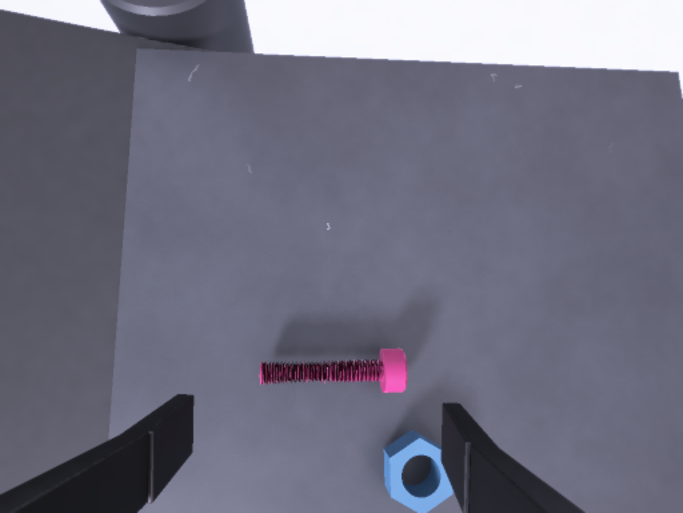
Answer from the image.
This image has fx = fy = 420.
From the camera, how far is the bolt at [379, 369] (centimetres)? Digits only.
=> 22.1
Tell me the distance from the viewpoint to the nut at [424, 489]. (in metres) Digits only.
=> 0.220
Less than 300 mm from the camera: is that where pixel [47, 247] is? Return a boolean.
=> True
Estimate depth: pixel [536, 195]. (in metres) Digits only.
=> 0.261
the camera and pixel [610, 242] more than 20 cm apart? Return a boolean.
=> True
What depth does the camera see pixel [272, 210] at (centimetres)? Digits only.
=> 24.6
